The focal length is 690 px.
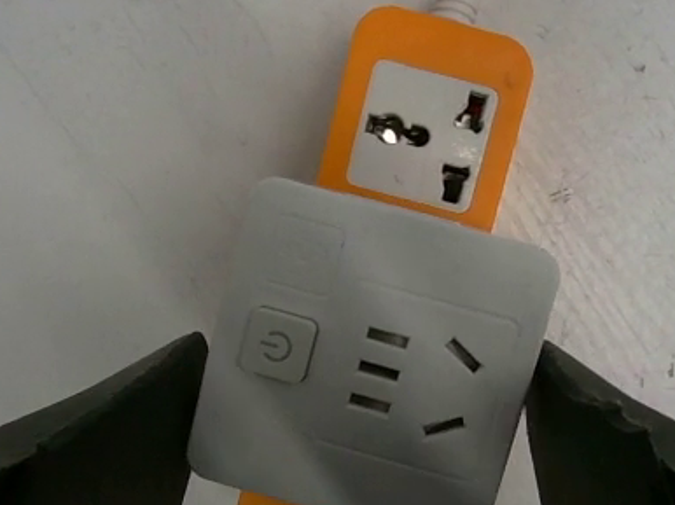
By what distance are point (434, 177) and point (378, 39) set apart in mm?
39

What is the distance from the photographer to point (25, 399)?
0.228m

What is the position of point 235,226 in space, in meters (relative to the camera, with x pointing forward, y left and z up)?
(0.218, 0.032, 0.008)

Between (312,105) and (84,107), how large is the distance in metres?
0.071

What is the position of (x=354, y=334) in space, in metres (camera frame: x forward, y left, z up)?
(0.124, -0.003, -0.015)

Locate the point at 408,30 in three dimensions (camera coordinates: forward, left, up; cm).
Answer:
(17.9, -1.9, 5.8)

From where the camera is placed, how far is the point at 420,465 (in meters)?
0.124

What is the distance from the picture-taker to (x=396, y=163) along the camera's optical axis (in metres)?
0.182

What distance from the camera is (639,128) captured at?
0.672 ft

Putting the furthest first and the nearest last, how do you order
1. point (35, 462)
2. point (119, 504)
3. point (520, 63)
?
1. point (520, 63)
2. point (119, 504)
3. point (35, 462)

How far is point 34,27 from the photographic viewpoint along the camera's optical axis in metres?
0.220

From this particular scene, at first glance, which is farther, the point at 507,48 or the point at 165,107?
the point at 165,107

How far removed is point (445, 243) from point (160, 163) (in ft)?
0.411

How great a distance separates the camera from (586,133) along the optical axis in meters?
0.206

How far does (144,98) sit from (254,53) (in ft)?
0.121

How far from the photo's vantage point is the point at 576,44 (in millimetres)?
205

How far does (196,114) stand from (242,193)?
0.028m

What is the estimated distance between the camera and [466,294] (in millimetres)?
121

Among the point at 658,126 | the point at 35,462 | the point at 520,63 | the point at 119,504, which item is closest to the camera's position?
the point at 35,462

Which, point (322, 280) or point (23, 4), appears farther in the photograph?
point (23, 4)

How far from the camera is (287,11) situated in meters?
0.212

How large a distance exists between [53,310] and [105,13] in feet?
0.309
